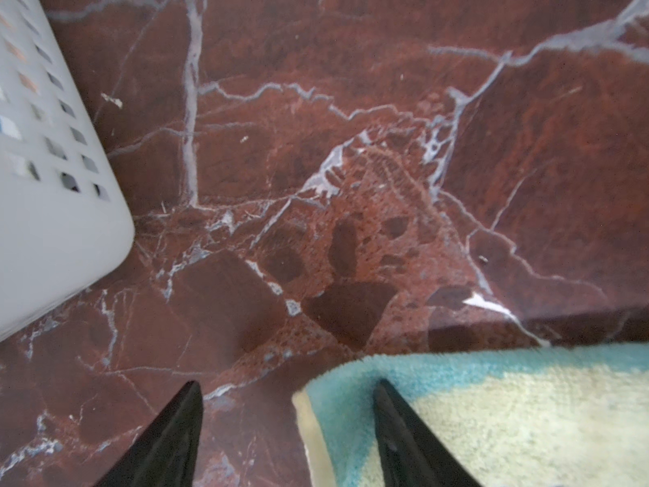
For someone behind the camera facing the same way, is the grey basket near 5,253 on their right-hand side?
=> No
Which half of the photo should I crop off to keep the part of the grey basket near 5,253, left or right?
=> Right
